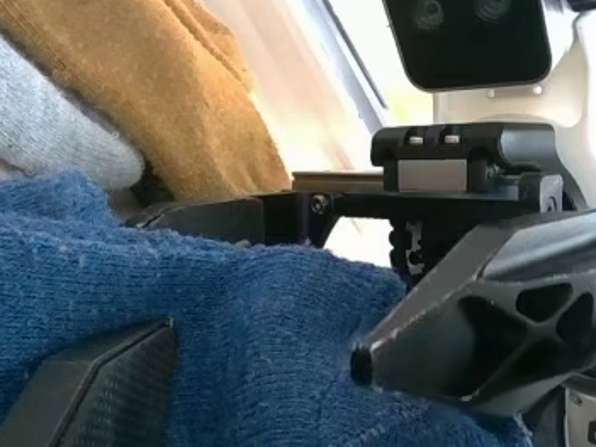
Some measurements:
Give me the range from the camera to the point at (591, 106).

6.4 inches

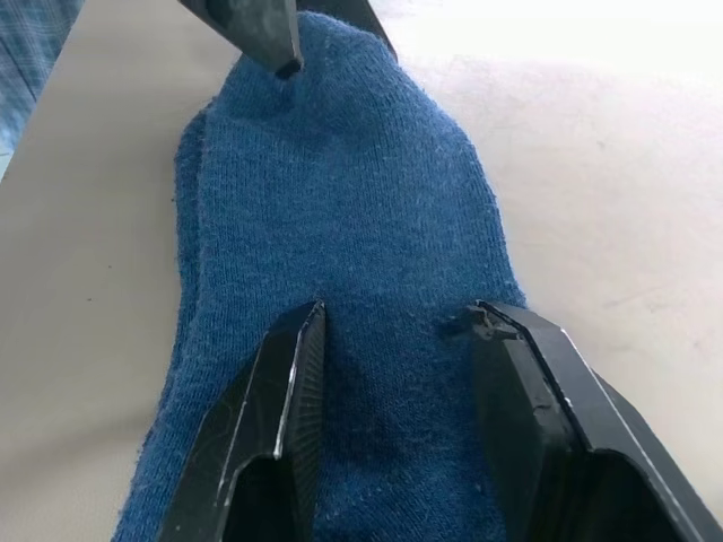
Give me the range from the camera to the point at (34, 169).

4.9 inches

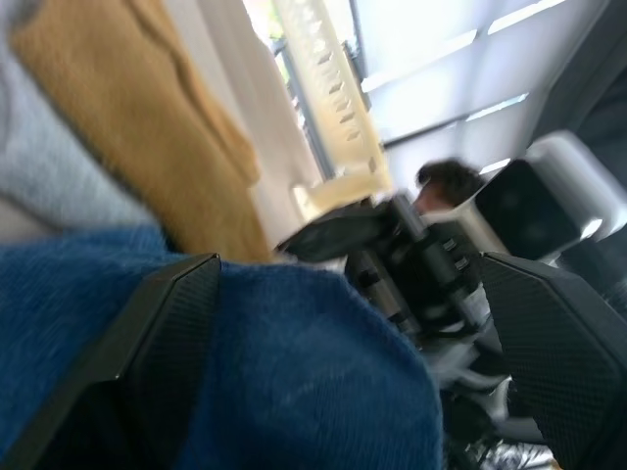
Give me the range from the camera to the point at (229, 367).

3.5 inches

